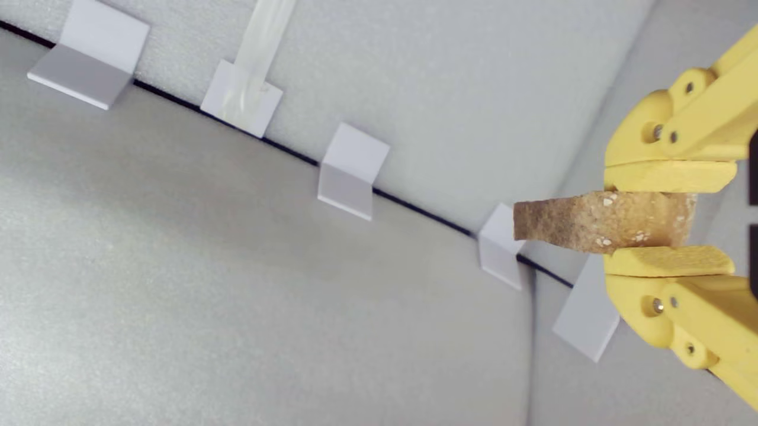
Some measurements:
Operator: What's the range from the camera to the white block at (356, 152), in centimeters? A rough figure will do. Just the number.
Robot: 56
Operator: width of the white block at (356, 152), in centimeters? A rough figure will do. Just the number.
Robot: 7
